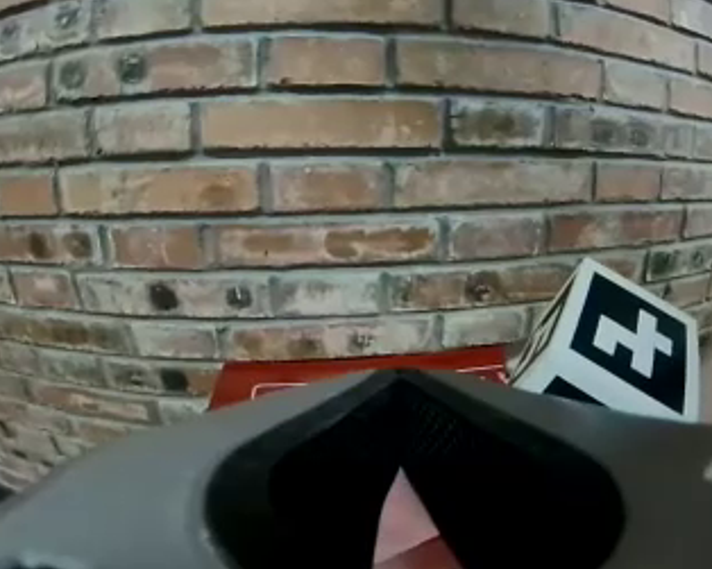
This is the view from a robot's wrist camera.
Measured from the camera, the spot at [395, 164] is 31 cm away.
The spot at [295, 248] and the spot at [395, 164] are 13 cm apart.
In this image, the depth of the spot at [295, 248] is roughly 35 cm.
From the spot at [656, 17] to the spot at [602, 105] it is 16 cm.
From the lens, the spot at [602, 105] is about 29 cm away.
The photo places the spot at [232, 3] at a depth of 24 cm.
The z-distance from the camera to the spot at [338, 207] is 33 cm.
